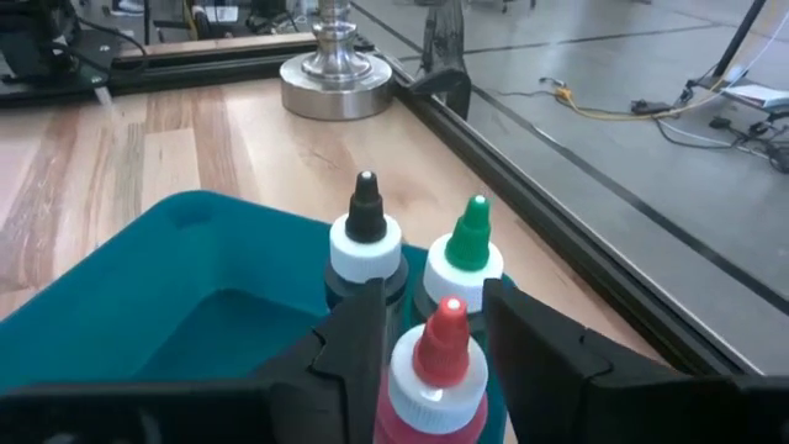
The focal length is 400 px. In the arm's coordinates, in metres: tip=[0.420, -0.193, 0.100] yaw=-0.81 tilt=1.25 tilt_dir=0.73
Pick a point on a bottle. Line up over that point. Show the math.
Bottle: at (365, 233)
Where the gripper would land: (427, 320)
Gap right in the picture ~ -0.020 m
Gap up in the picture ~ 0.033 m
Picture right, in the arm's axes = (cos(yaw), sin(yaw)) = (cos(-0.81), sin(-0.81)) = (0.689, -0.724)
Picture up, in the arm's axes = (-sin(yaw), cos(yaw)) = (0.724, 0.689)
Move = gap right * picture right + gap up * picture up = -0.020 * (0.689, -0.724) + 0.033 * (0.724, 0.689) = (0.010, 0.037) m
Goal = tip + move = (0.420, -0.193) + (0.010, 0.037) = (0.430, -0.156) m
Length of the move = sqrt(0.010**2 + 0.037**2) = 0.038 m
Lined up before the move (within 0.02 m)? 0.038 >= 0.02, so no
